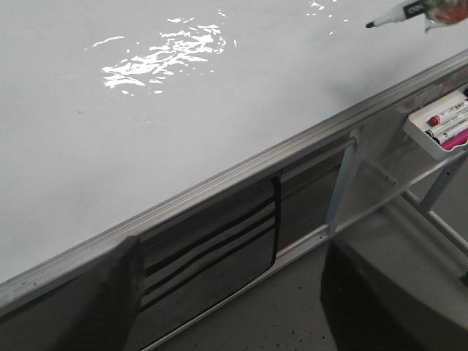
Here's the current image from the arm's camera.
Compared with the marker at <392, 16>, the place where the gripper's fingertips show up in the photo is lower.
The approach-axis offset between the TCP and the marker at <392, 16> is 21.1cm.
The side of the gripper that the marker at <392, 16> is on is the right.
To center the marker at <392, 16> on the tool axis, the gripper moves 12.8cm to the right and 7.8cm up.
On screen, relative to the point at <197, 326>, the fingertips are higher.
